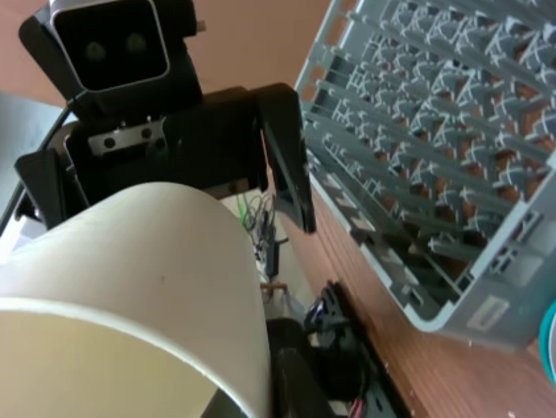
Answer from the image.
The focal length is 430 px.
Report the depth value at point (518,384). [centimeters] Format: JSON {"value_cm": 38.1}
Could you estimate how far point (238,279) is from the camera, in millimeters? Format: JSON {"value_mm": 96}
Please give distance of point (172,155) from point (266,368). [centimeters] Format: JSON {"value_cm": 16.6}
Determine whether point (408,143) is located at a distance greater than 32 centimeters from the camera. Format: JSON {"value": true}
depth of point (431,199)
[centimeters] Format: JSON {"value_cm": 50.3}
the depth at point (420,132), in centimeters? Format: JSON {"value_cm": 55.4}
